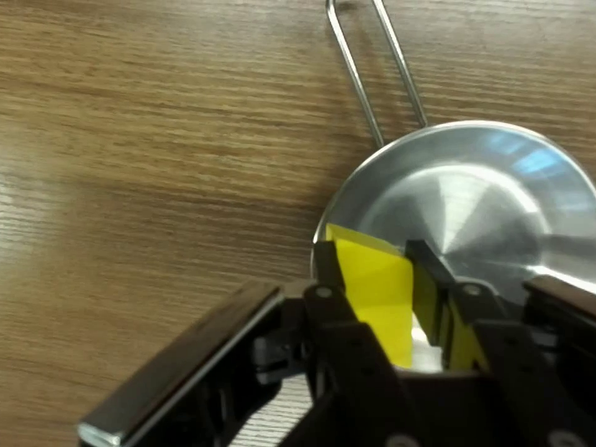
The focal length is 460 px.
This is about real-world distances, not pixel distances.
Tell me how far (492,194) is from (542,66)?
61mm

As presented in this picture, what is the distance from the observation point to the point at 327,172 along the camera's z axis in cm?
22.5

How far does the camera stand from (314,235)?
233 millimetres

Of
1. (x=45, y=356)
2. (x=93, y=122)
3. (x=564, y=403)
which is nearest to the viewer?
(x=564, y=403)

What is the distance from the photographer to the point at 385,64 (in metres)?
0.211

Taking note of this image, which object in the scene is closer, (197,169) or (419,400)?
(419,400)

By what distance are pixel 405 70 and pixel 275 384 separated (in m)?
0.153

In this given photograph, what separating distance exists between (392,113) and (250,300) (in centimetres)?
13.4

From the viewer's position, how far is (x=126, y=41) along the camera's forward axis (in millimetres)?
213

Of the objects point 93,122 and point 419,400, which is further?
point 93,122

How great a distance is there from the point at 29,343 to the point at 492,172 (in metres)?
0.263

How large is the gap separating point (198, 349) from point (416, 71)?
16.6 centimetres

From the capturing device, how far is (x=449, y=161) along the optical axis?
21.3cm

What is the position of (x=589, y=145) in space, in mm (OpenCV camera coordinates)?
(137, -37, 215)

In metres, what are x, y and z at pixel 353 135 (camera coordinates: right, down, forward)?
(0.027, -0.043, 0.220)

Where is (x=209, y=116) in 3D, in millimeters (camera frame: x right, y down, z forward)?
(-43, -52, 221)

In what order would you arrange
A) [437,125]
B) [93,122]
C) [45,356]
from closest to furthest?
1. [437,125]
2. [93,122]
3. [45,356]

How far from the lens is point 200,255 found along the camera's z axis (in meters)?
0.239

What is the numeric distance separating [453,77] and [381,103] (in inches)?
1.35

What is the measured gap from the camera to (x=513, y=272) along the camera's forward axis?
8.89 inches

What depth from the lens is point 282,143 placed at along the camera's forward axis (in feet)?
0.730

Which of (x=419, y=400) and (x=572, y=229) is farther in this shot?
(x=572, y=229)

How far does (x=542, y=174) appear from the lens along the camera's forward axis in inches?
8.13
